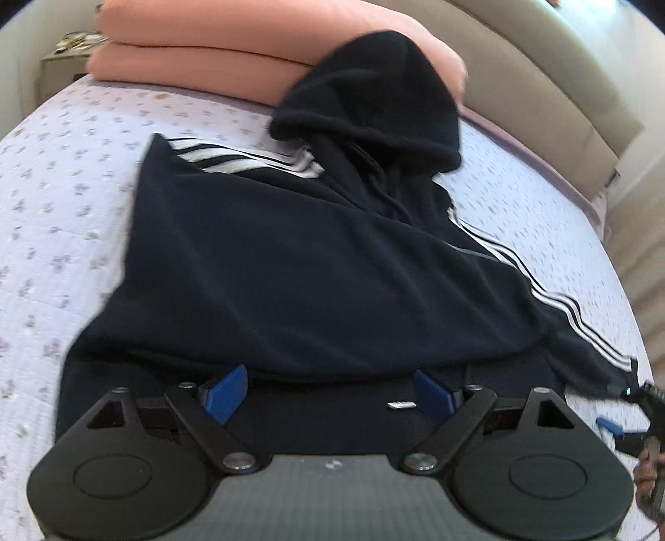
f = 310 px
Is the navy hoodie at x=291, y=258 more in the foreground than the padded beige headboard at x=540, y=71? (yes/no) Answer: Yes.
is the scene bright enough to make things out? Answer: yes, it's well lit
i need the depth for the hood at x=374, y=100 Answer: Estimated at 33.2 centimetres.
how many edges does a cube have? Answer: 12 edges
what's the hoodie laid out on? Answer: a bed with a patterned sheet
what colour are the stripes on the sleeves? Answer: The sleeve stripes are white.
